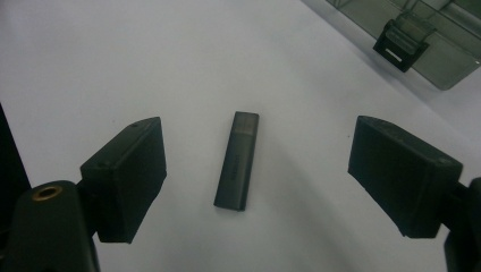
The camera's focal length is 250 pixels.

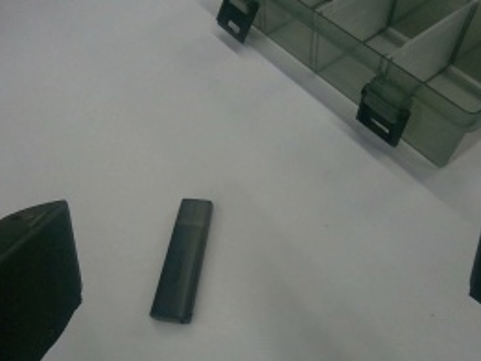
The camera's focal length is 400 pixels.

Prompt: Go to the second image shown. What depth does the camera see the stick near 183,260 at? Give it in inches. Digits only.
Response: 7.2

